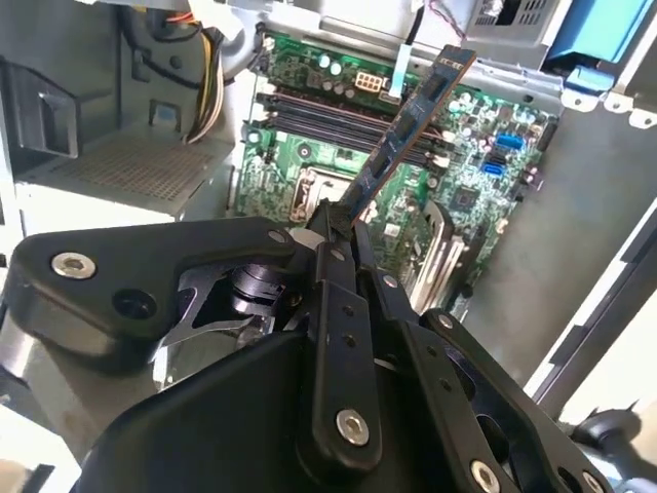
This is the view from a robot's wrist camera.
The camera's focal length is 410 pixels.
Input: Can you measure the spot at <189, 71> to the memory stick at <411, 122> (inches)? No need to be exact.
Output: 10 in
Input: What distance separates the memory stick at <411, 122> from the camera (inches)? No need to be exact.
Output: 6 in
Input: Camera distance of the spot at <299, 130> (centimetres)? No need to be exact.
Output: 33 cm
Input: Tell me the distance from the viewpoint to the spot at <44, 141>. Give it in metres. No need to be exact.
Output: 0.20 m
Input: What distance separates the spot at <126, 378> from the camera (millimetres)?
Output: 66 mm
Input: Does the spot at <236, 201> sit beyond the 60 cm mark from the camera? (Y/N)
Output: N
